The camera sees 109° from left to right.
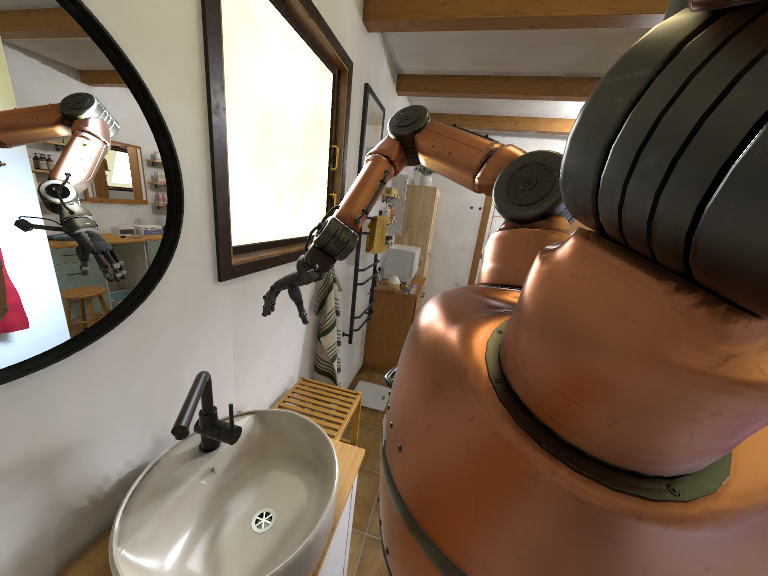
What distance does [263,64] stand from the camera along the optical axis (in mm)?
903

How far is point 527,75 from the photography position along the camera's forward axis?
6.491 feet

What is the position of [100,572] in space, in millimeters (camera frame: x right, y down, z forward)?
(-573, 575, 554)

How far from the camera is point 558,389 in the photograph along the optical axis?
0.161 m

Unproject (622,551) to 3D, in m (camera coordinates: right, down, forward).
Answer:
(0.143, 0.158, 0.164)

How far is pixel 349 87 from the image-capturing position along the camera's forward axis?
54.51 inches

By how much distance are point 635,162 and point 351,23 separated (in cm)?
172.4

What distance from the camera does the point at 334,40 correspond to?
117.1 cm

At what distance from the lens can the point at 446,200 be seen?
12.052 feet

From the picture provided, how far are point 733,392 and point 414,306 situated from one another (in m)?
2.385

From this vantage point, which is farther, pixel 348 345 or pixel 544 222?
pixel 348 345

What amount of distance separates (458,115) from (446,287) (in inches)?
83.06

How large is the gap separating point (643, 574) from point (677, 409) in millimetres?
130

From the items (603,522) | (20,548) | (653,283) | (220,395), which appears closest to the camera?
(653,283)

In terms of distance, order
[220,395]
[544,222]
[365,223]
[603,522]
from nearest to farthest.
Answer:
1. [603,522]
2. [544,222]
3. [220,395]
4. [365,223]

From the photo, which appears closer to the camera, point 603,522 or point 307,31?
point 603,522

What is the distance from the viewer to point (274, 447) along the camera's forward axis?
0.816m

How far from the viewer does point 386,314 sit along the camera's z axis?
255.3 centimetres

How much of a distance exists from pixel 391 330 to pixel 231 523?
1991 millimetres

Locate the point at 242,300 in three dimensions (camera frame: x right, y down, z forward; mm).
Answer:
(-475, 42, 920)

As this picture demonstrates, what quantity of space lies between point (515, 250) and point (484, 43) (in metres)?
1.980

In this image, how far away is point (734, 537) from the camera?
156 mm

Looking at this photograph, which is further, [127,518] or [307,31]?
[307,31]
